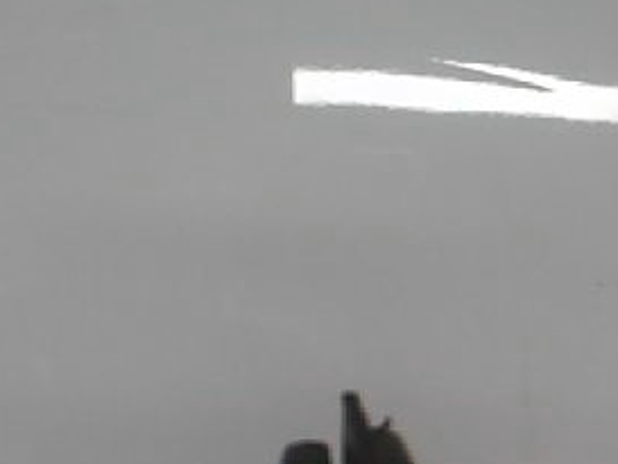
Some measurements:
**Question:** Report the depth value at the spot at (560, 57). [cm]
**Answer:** 39.1

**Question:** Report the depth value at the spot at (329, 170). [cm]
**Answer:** 40.0

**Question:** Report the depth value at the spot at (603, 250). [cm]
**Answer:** 39.2

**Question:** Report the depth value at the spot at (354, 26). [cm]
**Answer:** 40.0

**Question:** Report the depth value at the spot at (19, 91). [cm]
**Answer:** 41.3

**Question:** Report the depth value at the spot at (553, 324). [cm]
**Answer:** 39.5

